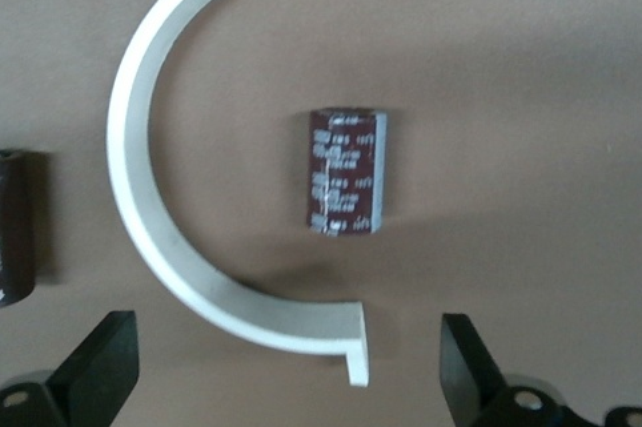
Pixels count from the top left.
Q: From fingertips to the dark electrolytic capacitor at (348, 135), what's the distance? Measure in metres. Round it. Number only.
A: 0.07
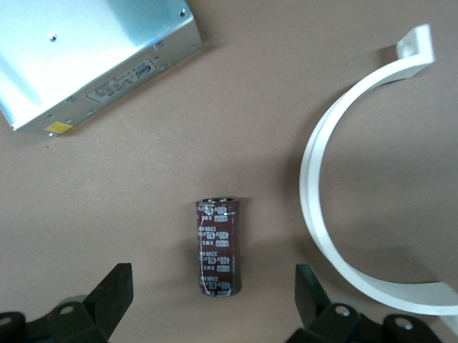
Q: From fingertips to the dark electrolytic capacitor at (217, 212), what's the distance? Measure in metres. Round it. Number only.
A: 0.04
